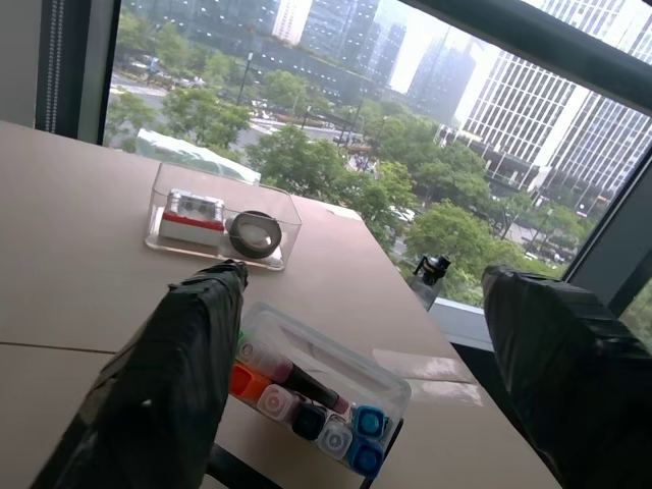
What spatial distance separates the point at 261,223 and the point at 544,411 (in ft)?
1.39

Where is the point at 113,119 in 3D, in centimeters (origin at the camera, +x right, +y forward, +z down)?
(-48.3, 93.8, -29.6)

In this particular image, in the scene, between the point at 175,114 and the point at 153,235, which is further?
the point at 175,114

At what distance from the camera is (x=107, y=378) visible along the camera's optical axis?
63 mm

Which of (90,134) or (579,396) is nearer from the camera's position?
(579,396)

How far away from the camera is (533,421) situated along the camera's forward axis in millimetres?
76

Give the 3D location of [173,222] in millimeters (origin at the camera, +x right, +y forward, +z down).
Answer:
(-160, 442, -25)

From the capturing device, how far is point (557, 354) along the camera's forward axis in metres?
0.07

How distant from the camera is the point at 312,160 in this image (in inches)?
43.17

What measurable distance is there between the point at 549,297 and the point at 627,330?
12 mm

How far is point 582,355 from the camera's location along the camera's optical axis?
6.5 cm

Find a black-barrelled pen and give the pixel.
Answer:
(305, 385)

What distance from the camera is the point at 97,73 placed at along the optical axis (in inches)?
31.33

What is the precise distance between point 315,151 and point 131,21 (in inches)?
19.97

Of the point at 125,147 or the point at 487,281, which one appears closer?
the point at 487,281

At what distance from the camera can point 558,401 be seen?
0.07 metres

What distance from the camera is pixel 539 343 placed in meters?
0.07

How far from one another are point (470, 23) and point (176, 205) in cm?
88.4
